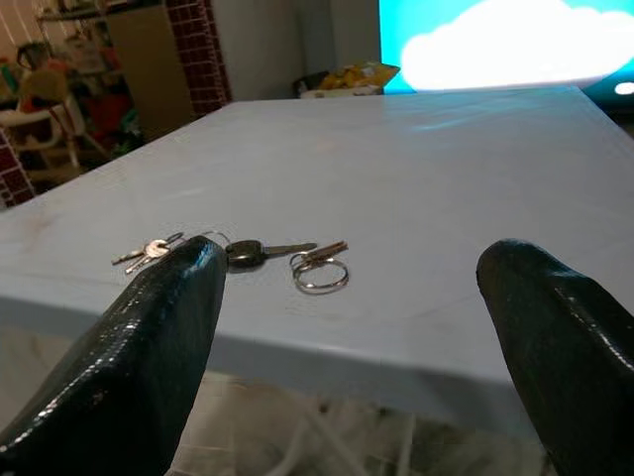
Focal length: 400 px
Tell me the distance from the viewpoint to the point at 82,296. Answer in inches.
13.3 inches.
What distance is the point at 507,320 from the camera at (inches)?
3.5 inches.
What's the camera depth reading for the point at 79,307 (inches)?
12.9 inches.
The point at 495,179 is how far from the camera (inches)?
16.9 inches.
Need depth of the point at 46,207 from the camera. Answer in inches.
21.8 inches.
Work out how far the point at 395,352 is from the camera's viewpoint. Answer in inches.
9.2 inches.
